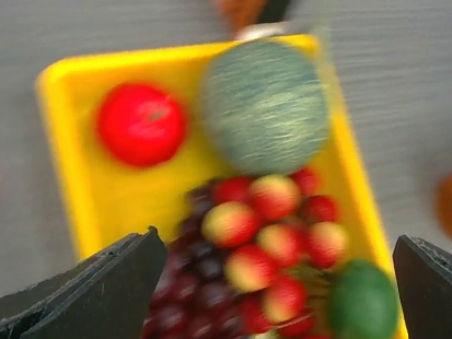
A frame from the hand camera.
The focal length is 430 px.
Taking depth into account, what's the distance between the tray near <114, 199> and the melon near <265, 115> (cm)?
16.2 cm.
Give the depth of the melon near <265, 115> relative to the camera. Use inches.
12.7 in.
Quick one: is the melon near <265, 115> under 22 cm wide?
Yes.
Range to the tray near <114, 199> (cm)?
38.1 cm.
